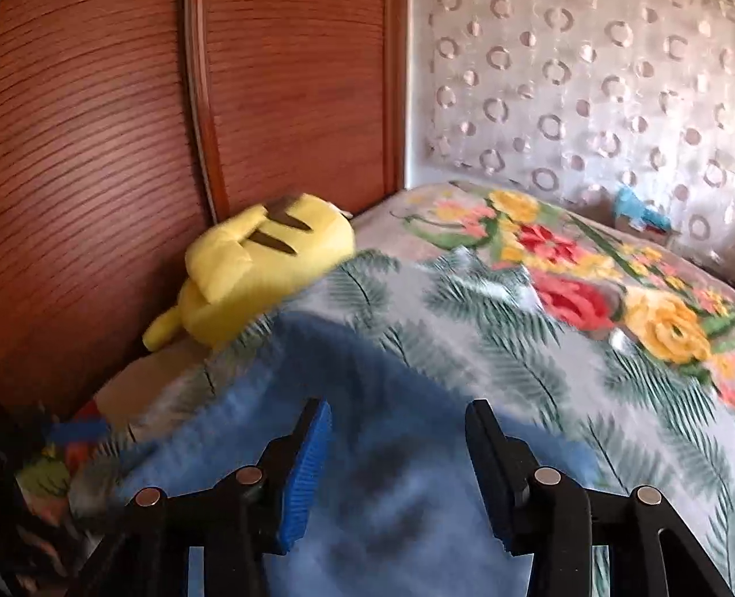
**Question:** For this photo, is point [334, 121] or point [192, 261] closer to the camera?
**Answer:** point [192, 261]

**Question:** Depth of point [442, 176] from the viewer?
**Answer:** around 2.065 m

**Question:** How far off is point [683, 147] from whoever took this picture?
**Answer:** around 1.103 m

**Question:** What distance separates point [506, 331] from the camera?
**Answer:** around 0.329 m

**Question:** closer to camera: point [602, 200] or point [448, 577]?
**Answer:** point [448, 577]

